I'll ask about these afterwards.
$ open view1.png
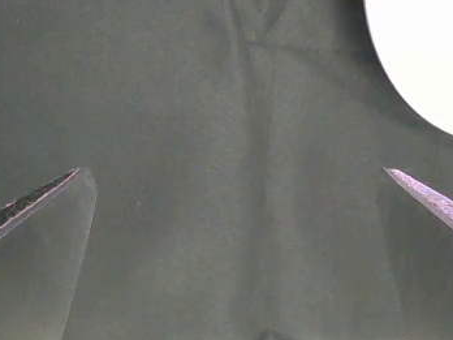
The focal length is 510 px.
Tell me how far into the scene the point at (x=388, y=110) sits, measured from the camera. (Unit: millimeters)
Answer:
329 millimeters
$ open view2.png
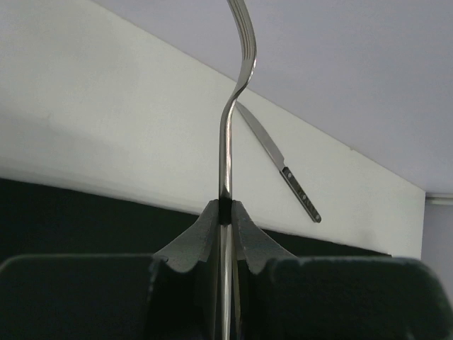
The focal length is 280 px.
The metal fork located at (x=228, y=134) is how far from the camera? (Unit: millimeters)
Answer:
141 millimeters
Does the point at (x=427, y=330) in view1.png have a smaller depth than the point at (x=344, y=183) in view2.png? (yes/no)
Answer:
yes
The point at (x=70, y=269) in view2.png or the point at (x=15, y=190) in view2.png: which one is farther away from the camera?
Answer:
the point at (x=15, y=190) in view2.png
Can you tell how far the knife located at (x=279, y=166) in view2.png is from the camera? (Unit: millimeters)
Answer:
384 millimeters
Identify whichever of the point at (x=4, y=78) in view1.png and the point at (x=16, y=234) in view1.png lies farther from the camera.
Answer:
the point at (x=4, y=78) in view1.png
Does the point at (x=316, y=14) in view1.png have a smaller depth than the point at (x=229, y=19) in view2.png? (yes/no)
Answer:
no
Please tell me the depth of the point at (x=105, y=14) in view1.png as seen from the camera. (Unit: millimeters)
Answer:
274 millimeters
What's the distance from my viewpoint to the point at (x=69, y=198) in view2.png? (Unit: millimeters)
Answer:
229 millimeters
